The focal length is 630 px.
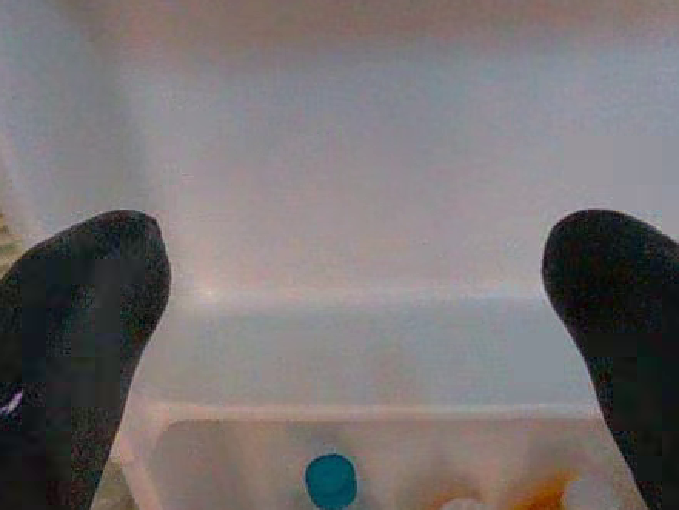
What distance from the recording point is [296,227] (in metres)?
0.261

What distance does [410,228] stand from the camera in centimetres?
25.8

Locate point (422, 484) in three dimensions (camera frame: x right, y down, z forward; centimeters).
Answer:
(5.0, 13.8, 39.0)

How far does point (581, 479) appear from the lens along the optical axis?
368mm

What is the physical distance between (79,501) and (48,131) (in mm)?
149

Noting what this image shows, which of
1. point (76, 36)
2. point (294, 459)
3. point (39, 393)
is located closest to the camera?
point (39, 393)

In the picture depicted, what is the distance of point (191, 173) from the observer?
244mm

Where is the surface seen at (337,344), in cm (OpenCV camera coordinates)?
(-0.1, 3.8, 26.8)

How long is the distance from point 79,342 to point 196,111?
0.171 meters

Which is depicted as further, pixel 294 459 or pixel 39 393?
pixel 294 459

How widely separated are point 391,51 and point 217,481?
0.250m

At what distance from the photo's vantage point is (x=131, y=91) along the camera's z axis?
22.0 cm

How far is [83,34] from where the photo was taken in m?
0.195

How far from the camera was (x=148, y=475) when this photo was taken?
0.272 metres

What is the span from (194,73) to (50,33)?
50mm

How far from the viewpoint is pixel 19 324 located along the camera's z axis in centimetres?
6.6

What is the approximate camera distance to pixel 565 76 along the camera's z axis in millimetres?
213

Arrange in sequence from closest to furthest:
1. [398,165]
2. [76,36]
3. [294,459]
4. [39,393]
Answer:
[39,393], [76,36], [398,165], [294,459]

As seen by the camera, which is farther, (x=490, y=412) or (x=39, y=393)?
(x=490, y=412)

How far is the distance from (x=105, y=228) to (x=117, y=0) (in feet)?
0.455

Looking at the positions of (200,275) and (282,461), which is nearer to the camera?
(200,275)

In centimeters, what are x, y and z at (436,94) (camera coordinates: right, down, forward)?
(3.4, -5.7, 22.0)

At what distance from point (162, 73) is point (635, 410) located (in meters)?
0.187
